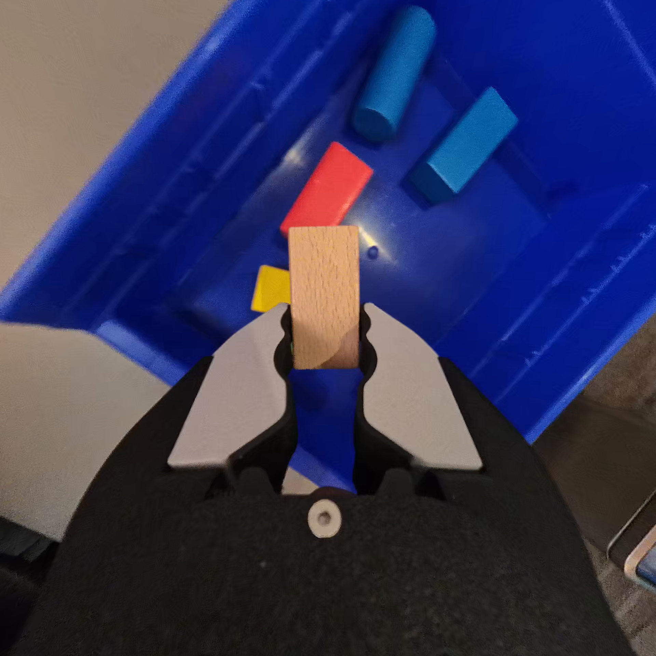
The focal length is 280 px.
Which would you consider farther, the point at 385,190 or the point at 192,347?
the point at 385,190

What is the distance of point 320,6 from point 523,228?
201 millimetres

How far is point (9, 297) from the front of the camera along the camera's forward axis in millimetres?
97

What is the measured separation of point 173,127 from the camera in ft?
0.331

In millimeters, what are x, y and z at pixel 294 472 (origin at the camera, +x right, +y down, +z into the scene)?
(-29, 124, 236)

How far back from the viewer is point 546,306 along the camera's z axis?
17.3 cm

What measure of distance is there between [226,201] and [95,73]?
115mm

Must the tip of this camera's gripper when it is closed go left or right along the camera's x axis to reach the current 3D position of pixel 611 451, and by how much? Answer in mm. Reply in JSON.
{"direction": "right", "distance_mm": 932}

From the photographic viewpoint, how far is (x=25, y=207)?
0.179 metres

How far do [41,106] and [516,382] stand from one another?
1.089 ft

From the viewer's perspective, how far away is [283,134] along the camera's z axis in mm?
168

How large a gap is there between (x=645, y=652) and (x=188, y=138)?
2763 mm

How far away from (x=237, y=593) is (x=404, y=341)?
81 millimetres

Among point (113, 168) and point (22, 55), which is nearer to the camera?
point (113, 168)

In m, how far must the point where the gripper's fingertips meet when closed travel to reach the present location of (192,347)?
0.100

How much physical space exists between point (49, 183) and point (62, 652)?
0.245m

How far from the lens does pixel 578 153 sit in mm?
184

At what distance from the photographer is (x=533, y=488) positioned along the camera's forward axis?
5.8 cm

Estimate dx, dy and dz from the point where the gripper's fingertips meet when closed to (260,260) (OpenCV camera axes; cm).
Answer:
(-4.9, -4.0, 5.8)

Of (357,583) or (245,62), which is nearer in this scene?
(357,583)

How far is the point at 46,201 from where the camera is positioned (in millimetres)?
180

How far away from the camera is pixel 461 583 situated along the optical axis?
0.042m

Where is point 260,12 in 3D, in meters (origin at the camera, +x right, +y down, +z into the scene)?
(-0.024, -0.111, 0.097)

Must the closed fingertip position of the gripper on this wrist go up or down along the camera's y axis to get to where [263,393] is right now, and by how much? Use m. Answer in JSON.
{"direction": "down", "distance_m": 0.028}

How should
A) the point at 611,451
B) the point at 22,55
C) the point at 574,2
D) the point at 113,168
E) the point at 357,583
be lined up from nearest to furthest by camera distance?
the point at 357,583 < the point at 113,168 < the point at 574,2 < the point at 22,55 < the point at 611,451

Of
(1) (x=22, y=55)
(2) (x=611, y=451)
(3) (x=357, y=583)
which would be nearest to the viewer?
(3) (x=357, y=583)

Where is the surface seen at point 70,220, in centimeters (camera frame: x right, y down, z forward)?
(-8.9, -3.7, 9.5)
